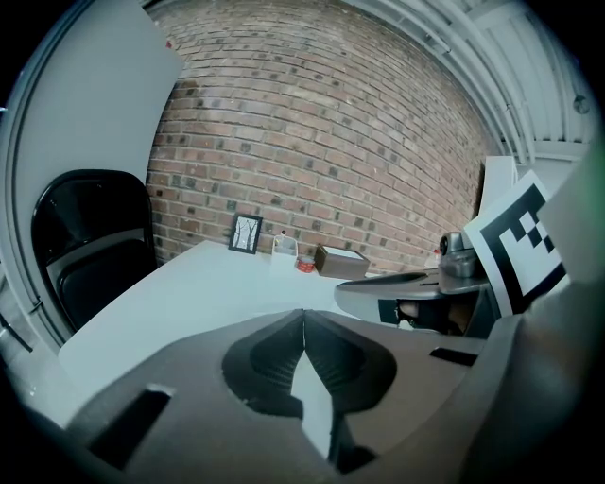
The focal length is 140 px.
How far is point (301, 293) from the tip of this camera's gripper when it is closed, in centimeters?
30.7

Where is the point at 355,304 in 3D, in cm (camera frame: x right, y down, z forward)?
(4.8, 5.9, 11.8)

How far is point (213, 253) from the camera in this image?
46.3 centimetres

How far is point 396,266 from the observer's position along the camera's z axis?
29.01 inches

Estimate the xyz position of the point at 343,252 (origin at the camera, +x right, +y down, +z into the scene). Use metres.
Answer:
(0.176, 0.055, 0.596)

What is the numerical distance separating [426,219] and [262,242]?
91.7cm

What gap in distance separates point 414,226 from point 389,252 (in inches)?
8.44

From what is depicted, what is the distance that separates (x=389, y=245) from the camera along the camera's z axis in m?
0.688

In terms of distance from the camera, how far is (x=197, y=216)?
519mm

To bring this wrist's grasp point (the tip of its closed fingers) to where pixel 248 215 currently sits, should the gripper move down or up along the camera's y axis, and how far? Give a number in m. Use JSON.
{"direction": "up", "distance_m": 0.152}

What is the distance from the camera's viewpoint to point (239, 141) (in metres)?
0.462

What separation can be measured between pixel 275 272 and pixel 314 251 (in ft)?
0.744

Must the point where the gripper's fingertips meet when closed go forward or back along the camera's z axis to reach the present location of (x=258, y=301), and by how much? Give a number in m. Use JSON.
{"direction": "forward", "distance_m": 0.212}

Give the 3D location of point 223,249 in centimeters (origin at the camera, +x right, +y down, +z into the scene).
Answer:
(-31.1, 3.6, 52.0)

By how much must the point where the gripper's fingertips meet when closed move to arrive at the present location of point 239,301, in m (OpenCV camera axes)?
(-0.155, 0.090, 0.194)

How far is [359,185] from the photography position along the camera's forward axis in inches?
22.71

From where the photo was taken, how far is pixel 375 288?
0.107m

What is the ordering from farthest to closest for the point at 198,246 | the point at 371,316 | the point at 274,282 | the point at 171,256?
the point at 171,256 → the point at 198,246 → the point at 274,282 → the point at 371,316

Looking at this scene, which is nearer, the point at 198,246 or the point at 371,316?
the point at 371,316

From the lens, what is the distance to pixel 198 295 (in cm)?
27.0

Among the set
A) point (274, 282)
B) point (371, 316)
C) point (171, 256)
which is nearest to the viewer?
point (371, 316)

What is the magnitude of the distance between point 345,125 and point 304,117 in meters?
0.173

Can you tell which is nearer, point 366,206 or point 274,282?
point 274,282

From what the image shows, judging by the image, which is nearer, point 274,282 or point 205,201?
point 274,282

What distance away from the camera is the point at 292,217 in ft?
1.905

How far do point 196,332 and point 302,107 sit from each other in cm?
76.7

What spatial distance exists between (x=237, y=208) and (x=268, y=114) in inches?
15.62
